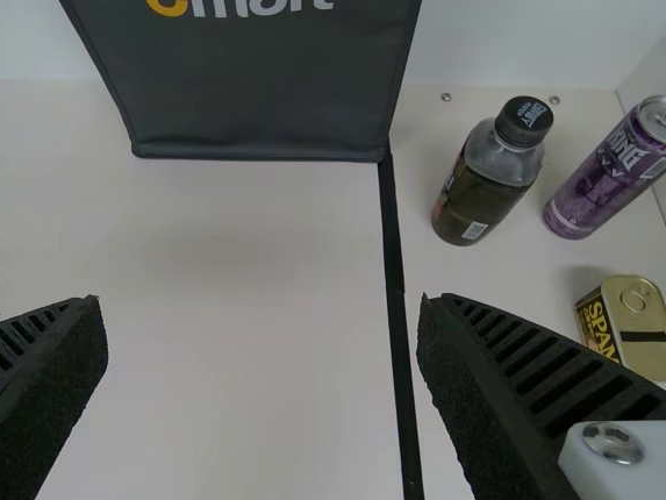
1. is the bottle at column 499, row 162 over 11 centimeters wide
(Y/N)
N
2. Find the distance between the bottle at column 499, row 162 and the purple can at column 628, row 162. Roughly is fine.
My estimate is 12 centimeters.
